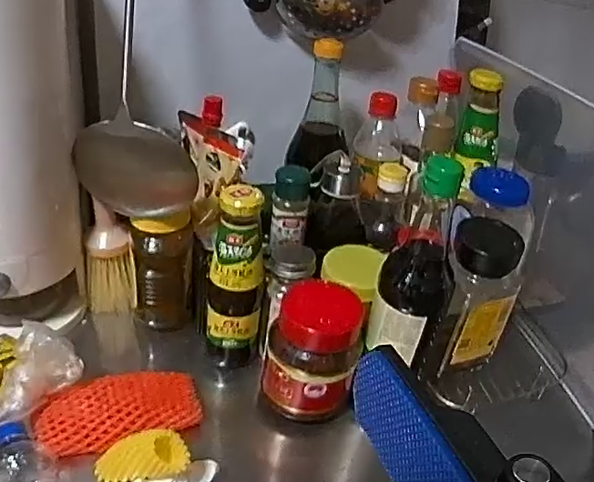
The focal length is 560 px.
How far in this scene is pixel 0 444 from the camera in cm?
38.1

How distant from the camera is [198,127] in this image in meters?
0.527

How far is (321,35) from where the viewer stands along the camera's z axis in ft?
1.940

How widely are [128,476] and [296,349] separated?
167mm

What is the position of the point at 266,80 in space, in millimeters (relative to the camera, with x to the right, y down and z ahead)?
(-31, -184, 632)

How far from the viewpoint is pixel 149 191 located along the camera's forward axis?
19.08 inches

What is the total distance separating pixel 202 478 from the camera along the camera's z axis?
40.8 centimetres

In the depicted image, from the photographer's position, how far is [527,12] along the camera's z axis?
2.465 ft

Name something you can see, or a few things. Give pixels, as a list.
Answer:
- yellow foam net (144, 458)
- orange foam net (121, 408)

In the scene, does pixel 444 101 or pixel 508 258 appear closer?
pixel 508 258

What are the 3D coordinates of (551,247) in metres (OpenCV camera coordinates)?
(0.287, 0.012, 0.579)

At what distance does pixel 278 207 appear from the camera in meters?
0.560

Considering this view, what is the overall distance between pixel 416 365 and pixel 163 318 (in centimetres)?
26.7

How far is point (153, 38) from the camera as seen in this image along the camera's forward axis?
567 mm

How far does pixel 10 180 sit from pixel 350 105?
41.7cm

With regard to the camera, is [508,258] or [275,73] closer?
[508,258]

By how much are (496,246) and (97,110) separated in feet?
1.457

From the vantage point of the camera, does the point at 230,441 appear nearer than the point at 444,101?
Yes
